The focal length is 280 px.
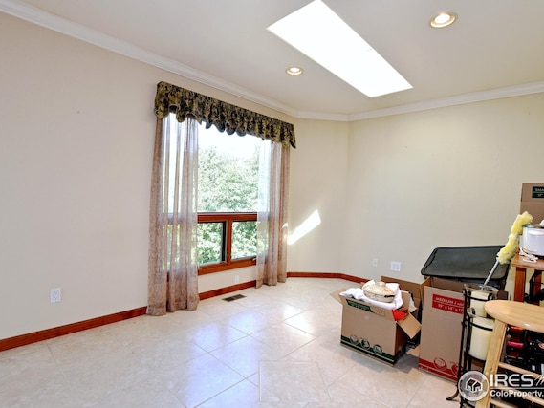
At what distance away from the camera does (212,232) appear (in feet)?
11.4

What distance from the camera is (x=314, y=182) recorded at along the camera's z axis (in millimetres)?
4393

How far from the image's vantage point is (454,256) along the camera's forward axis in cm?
249

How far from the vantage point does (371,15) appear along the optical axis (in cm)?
201

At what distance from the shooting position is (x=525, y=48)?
2.31 m

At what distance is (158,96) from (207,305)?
2321mm

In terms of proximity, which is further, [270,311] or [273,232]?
[273,232]

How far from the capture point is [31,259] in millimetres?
2186

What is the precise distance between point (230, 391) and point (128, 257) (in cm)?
162

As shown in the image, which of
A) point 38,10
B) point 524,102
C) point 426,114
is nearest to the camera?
point 38,10

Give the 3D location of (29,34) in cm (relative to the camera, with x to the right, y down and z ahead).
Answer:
(-188, -131, 212)

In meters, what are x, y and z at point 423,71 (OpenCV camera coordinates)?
(1.52, -1.34, 2.81)

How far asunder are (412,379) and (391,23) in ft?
8.58

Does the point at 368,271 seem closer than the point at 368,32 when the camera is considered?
No

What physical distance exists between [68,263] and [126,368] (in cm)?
105

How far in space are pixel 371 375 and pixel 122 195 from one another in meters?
2.61

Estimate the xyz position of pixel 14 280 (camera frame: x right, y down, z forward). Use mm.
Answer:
(-1989, 591, 2123)

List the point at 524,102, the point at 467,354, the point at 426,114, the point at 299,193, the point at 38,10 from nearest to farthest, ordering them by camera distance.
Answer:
1. the point at 467,354
2. the point at 38,10
3. the point at 524,102
4. the point at 426,114
5. the point at 299,193

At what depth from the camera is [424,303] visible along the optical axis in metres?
2.09

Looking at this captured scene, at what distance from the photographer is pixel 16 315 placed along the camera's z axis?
214 centimetres

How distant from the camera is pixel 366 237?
165 inches

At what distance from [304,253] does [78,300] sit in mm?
2972

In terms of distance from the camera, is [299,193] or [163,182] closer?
[163,182]
